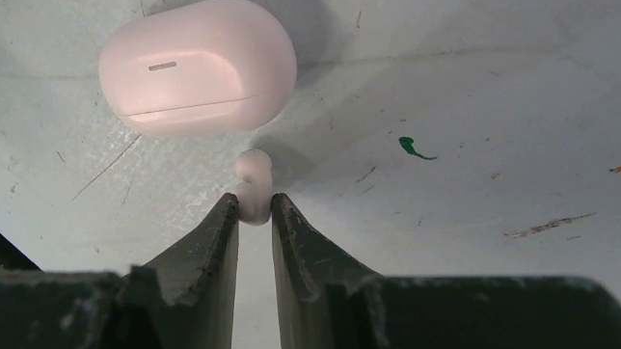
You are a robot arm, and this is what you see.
(1) Report the longest visible dimension of the pale pink earbud.
Solution: 0.027 meters
(2) Please work out how wide the pale pink earbud is.
Solution: 0.013 meters
(3) From this vantage point, how far off is the pale pink earbud?
Solution: 0.146 meters
(4) Estimate, in the real 3D scene, the distance from the pale pink earbud @ x=256, y=177 to the closed pale pink case @ x=198, y=66.
Solution: 0.049 meters
(5) How far from the camera would you say the closed pale pink case is?
Solution: 0.114 meters
